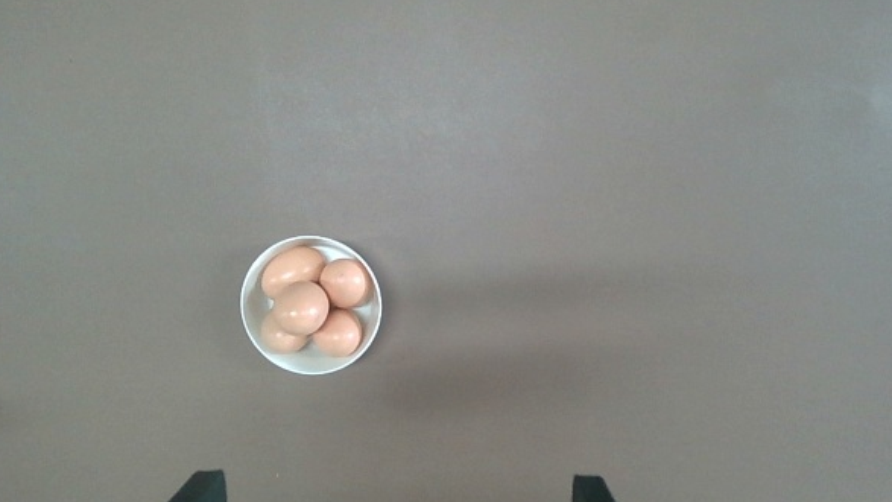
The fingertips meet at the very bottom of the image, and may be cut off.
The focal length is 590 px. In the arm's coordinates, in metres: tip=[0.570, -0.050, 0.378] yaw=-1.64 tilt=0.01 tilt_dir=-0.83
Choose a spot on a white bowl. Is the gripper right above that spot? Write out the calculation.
White bowl: pixel (306, 364)
Spot straight below the gripper: (426, 294)
Error right in the image ≈ -0.104 m
Error up in the image ≈ -0.054 m
Image right, in the arm's axes = (cos(yaw), sin(yaw)) = (cos(-1.64), sin(-1.64)) = (-0.069, -0.998)
Image up, in the arm's axes = (-sin(yaw), cos(yaw)) = (0.998, -0.069)
Move = error right · image right + error up · image up = -0.104 · (-0.069, -0.998) + (-0.054) · (0.998, -0.069) = (-0.047, 0.108) m
Target = tip + move = (0.570, -0.050) + (-0.047, 0.108) = (0.523, 0.058) m
Length of the move = √((-0.047)² + 0.108²) = 0.118 m
Lined up (within 0.02 m)? 0.118 ≥ 0.02, so no
